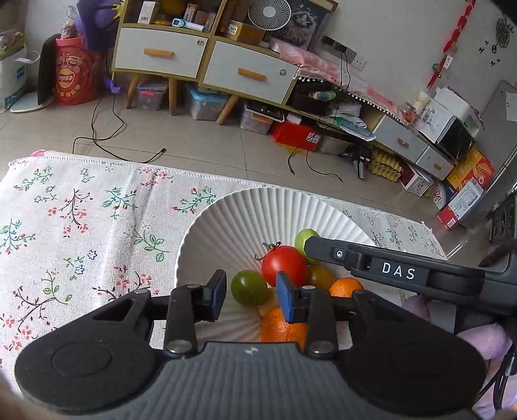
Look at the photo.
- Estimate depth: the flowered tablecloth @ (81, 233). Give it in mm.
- 175 millimetres
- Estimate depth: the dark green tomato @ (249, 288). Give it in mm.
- 164 millimetres
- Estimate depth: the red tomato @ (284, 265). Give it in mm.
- 187 millimetres
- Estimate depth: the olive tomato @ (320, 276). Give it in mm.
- 200 millimetres
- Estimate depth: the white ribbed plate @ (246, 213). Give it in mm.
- 216 millimetres
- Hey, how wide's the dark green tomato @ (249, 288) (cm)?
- 2.6 centimetres
